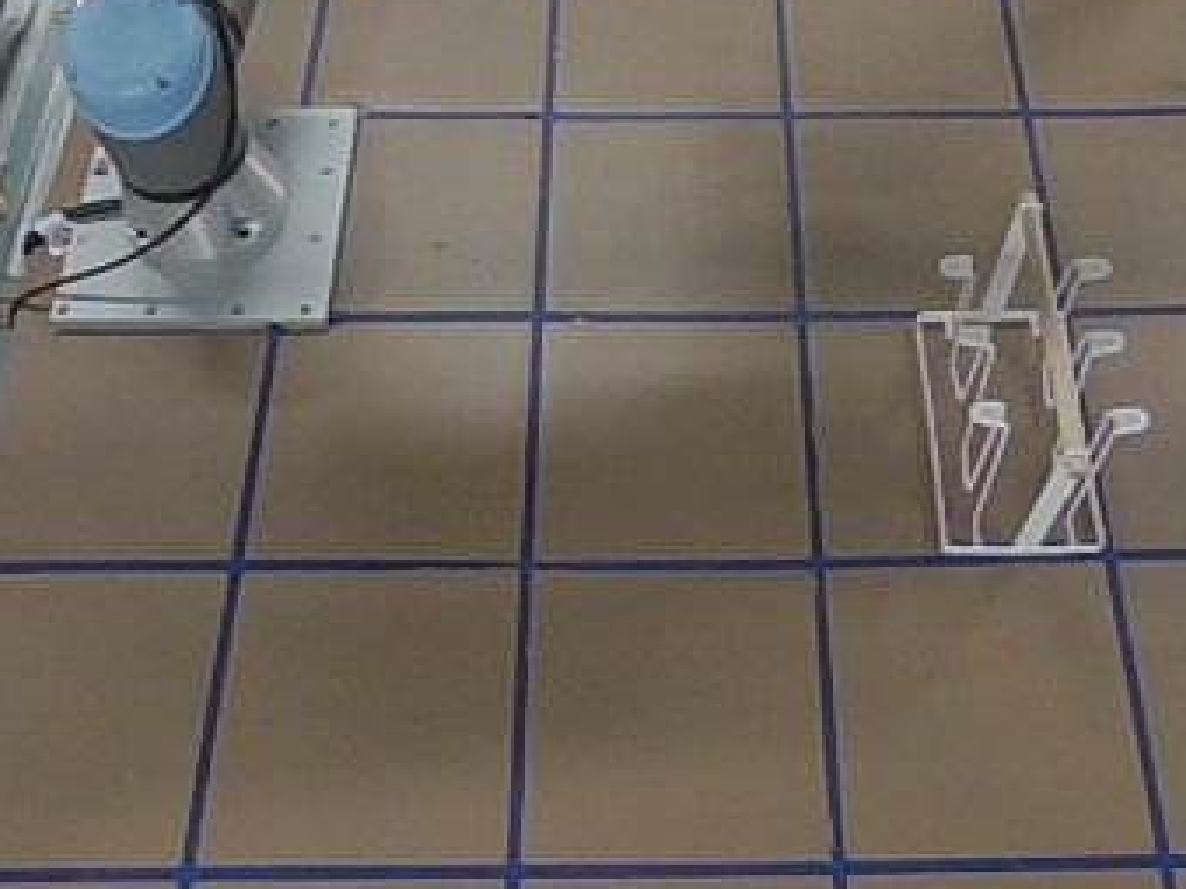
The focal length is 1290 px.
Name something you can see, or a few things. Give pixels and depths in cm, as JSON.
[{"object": "white wire cup rack", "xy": [1016, 446], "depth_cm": 110.9}]
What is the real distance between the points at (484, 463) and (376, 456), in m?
0.095
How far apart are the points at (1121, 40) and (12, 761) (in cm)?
122.3
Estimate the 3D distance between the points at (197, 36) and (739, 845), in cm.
75.7
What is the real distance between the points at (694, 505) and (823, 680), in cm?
18.0
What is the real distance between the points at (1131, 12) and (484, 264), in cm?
73.3
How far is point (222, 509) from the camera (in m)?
1.089
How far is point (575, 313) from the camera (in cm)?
118.3
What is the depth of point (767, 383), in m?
1.147
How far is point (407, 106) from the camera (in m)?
1.304
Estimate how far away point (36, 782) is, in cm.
97.9
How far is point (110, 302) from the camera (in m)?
1.176
